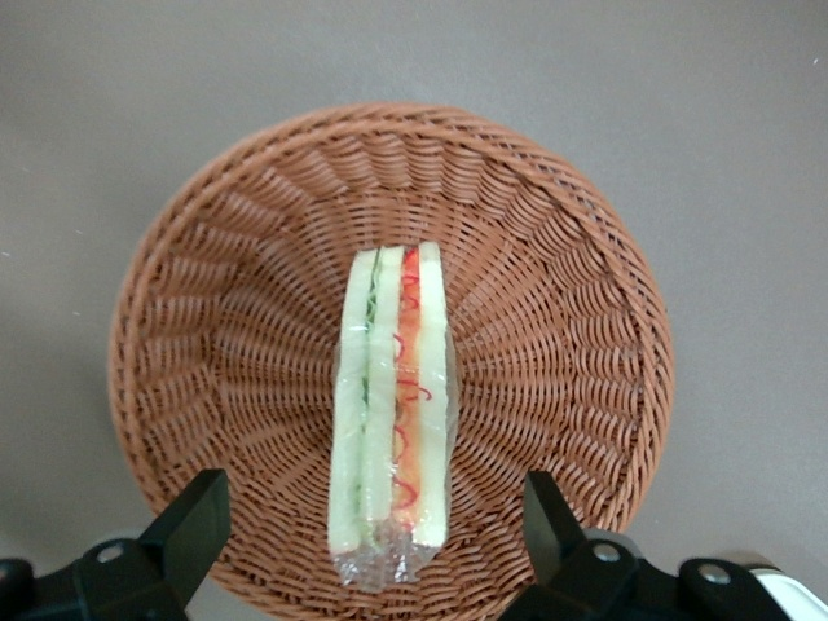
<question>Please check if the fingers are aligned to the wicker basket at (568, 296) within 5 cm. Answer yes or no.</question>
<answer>No.</answer>
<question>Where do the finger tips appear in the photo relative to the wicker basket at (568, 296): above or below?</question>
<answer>Below.</answer>
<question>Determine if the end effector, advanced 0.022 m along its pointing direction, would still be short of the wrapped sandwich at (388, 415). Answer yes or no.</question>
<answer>Yes.</answer>
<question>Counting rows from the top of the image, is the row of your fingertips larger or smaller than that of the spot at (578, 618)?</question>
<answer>Smaller.</answer>
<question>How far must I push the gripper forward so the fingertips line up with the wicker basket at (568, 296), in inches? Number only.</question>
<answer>5.3</answer>
